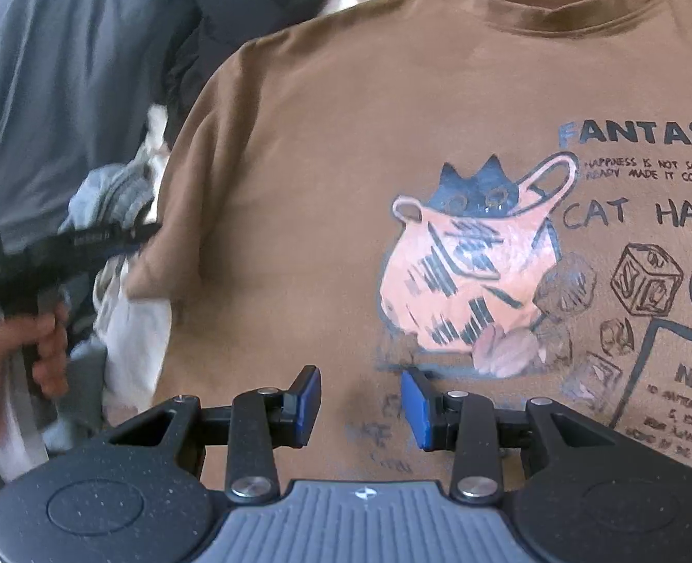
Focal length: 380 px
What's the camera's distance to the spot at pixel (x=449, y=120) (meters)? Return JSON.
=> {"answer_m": 0.208}
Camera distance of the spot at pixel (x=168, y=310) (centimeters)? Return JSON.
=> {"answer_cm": 29.0}
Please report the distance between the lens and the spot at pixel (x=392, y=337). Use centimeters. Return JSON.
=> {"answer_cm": 17.8}
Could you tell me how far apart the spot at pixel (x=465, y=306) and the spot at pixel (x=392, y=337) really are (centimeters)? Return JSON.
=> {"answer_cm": 3.7}
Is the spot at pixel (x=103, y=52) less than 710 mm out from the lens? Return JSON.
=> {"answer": true}
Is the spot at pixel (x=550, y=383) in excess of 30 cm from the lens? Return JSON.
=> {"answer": false}
